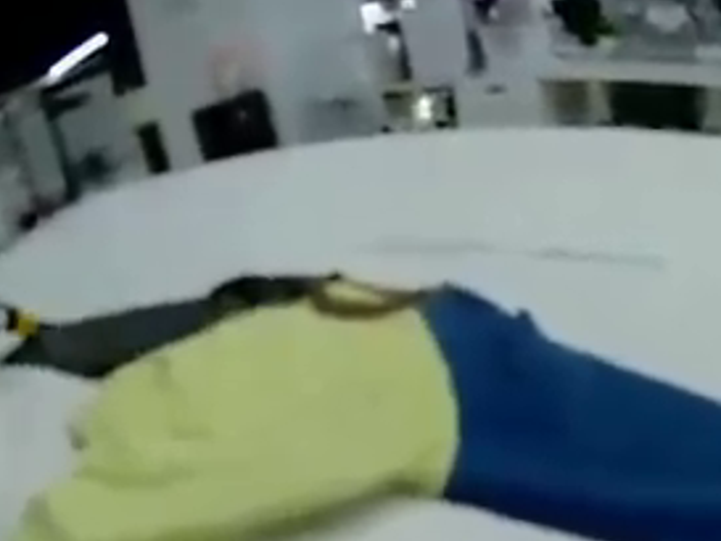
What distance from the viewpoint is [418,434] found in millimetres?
293

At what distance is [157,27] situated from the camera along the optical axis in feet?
9.833

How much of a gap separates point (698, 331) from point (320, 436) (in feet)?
0.876

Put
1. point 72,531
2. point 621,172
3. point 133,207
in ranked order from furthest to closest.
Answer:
1. point 133,207
2. point 621,172
3. point 72,531

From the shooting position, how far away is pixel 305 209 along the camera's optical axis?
80.1cm

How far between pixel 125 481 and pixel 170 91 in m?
3.271

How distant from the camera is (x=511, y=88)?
229.4 centimetres

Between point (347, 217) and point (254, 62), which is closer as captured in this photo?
point (347, 217)

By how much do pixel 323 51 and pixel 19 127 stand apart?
3996mm

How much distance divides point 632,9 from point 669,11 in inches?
19.13

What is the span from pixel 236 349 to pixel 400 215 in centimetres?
31.4

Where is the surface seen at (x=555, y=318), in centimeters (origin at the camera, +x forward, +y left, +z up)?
(38.9, -14.3, -3.2)

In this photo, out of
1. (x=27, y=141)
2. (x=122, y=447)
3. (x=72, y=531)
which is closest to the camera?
(x=72, y=531)

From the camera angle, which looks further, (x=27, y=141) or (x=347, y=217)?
(x=27, y=141)

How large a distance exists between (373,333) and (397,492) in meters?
0.163

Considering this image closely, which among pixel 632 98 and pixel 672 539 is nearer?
pixel 672 539

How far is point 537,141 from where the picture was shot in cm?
94.3

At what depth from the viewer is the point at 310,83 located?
3.024 m

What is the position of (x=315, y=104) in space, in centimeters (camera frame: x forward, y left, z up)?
(305.9, 27.2, 95.6)

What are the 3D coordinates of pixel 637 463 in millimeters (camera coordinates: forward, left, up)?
(239, -138, -92)

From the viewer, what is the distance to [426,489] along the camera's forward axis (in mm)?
258

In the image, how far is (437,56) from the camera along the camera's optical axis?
2.472 meters

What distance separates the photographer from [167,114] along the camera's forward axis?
320.9cm
